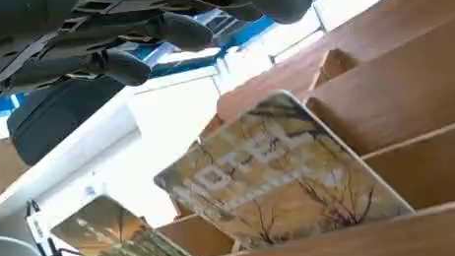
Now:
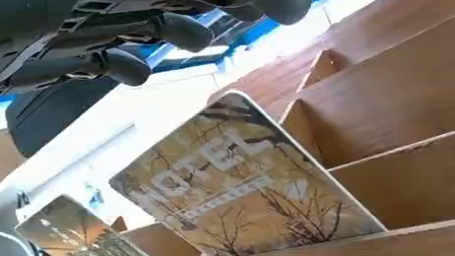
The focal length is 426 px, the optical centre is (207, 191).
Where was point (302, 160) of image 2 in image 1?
[339, 150]
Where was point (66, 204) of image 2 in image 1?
[105, 203]
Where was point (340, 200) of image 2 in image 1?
[372, 185]
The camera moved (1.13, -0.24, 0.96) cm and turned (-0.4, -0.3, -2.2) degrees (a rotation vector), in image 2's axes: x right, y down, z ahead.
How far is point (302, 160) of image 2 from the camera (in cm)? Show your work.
In image 1: (339, 150)
Lens distortion: small
With the camera's turn undone = (339, 150) rotated by (0.4, 0.3, 2.2) degrees = (343, 152)
Parallax in x = 343 - 302 = 41 px
Pixels from centre = 343 - 207 = 136 px
Depth = (focal length * move right - pixels from centre * move ahead) / parallax = (426 * 1.13 - 136 * 0.96) / 41 = (481.38 - 130.56) / 41 = 350.82 / 41 = 8.6 cm
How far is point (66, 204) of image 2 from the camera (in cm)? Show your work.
In image 1: (105, 203)
Lens distortion: small
With the camera's turn undone = (105, 203) rotated by (0.4, 0.3, 2.2) degrees = (107, 196)
Parallax in x = 107 - 66 = 41 px
Pixels from centre = 107 - 207 = -100 px
Depth = (focal length * move right - pixels from centre * move ahead) / parallax = (426 * 1.13 - (-100) * 0.96) / 41 = (481.38 - (-96)) / 41 = 577.38 / 41 = 14.1 cm
